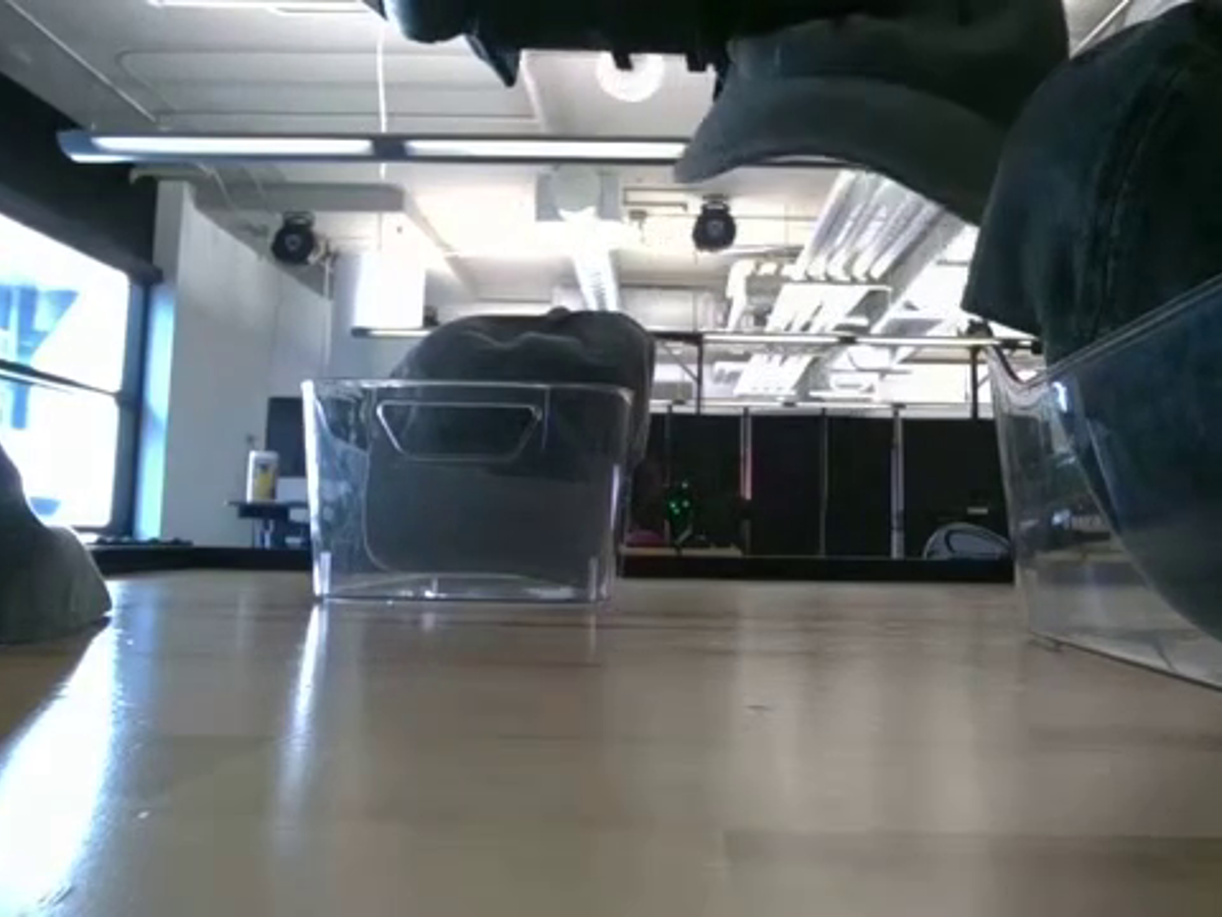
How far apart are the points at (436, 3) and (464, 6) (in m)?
0.02
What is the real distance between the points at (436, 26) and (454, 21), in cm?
1.0
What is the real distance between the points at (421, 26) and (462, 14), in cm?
2.4
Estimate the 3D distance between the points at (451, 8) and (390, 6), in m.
0.03
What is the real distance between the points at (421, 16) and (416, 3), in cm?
1.1
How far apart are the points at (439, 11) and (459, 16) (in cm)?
1.6
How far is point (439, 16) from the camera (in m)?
0.46
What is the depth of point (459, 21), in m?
0.47
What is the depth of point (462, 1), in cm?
45.5
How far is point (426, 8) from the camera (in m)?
0.45
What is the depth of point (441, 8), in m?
0.45
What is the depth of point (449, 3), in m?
0.45
